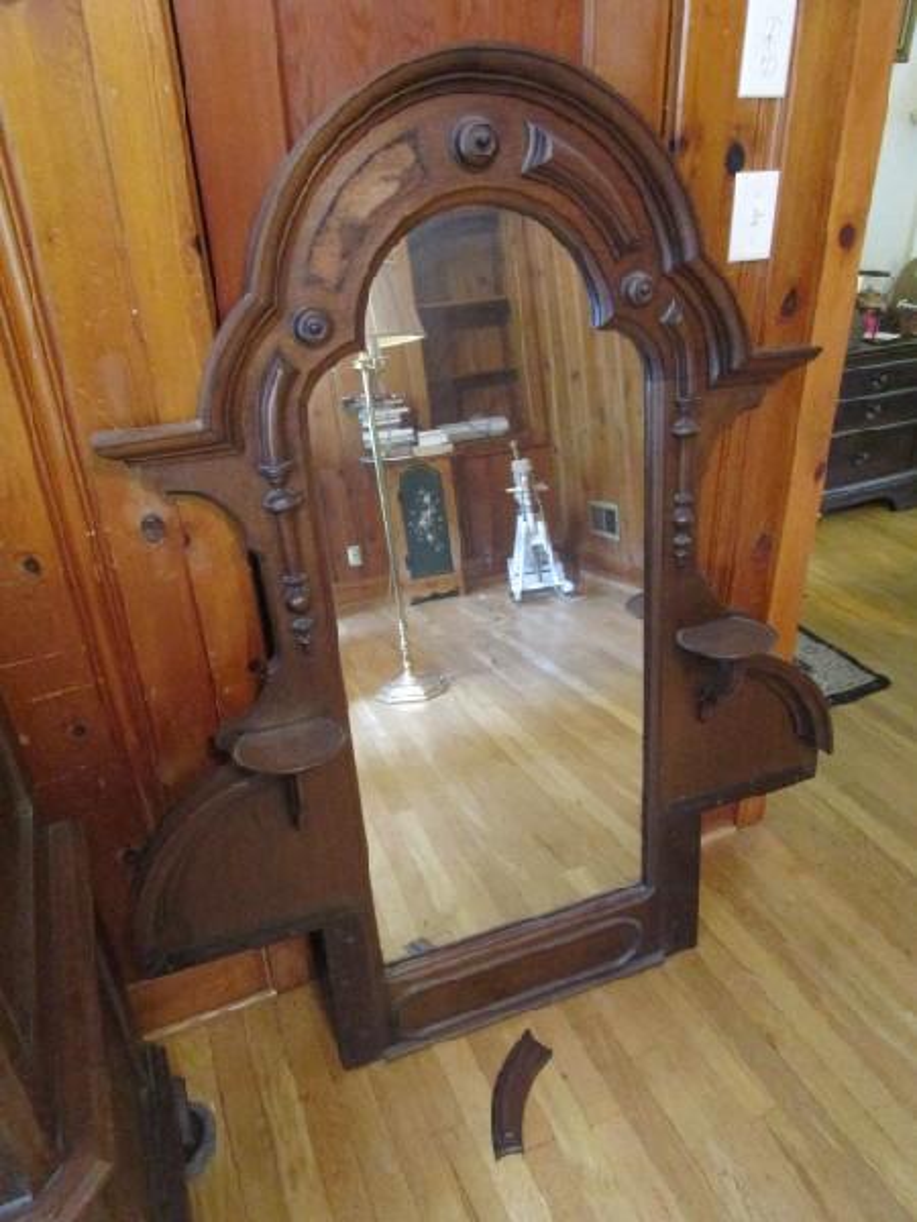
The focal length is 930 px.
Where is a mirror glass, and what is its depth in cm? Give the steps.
Pixel: (488, 581)
Endpoints: (475, 208), (500, 923)
Apparent size = √((500 - 475)² + (923 - 208)²) = 715 px
True size ≈ 89.1 cm
Distance from the camera = focal length × true size / apparent size = 930 × 89.1 / 715 = 115.9 cm
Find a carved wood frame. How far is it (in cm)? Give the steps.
Pixel: (267, 485)
Endpoints: (406, 1039), (512, 53)
Apparent size = √((512 - 406)² + (1039 - 53)²) = 992 px
True size ≈ 106.3 cm
Distance from the camera = focal length × true size / apparent size = 930 × 106.3 / 992 = 99.7 cm
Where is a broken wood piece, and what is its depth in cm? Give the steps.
Pixel: (514, 1092)
Endpoints: (498, 1157), (530, 1033)
Apparent size = √((530 - 498)² + (1157 - 1033)²) = 128 px
True size ≈ 15.9 cm
Distance from the camera = focal length × true size / apparent size = 930 × 15.9 / 128 = 115.5 cm
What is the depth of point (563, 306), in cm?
104.6
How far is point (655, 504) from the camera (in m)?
1.066
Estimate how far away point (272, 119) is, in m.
0.869
